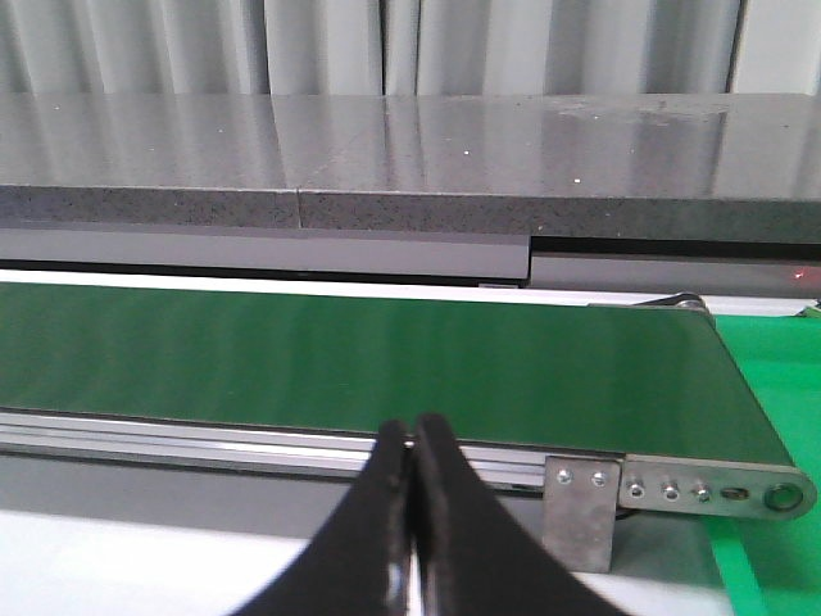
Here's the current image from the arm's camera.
**How far to the left or right of where the gripper is pointing is the bolted bracket at pixel <580, 481>?**
Should be 3.0 inches to the right.

**Determine if the end effector, advanced 3 inches along its pointing direction, would still be short of the bolted bracket at pixel <580, 481>. (yes/no)**
yes

**Give the up/down error between the gripper's forward axis and the bolted bracket at pixel <580, 481>, measured in the wrist camera view.**
Jog 4.6 inches down.

